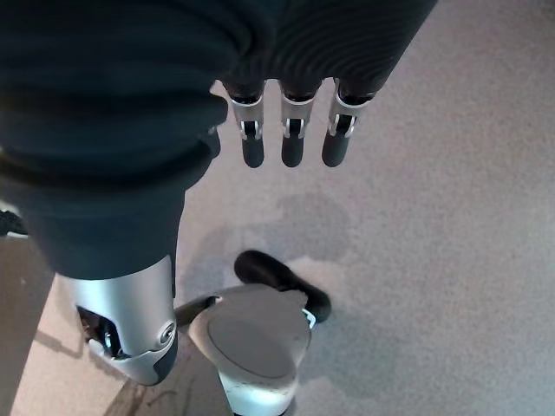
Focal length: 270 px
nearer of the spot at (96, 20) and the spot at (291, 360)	the spot at (96, 20)
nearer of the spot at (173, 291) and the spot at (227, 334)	the spot at (173, 291)
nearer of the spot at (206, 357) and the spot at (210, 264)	the spot at (206, 357)
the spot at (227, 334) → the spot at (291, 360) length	5.6 centimeters
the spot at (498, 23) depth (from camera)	51.0 centimeters
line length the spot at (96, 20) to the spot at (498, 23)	74.6 centimeters
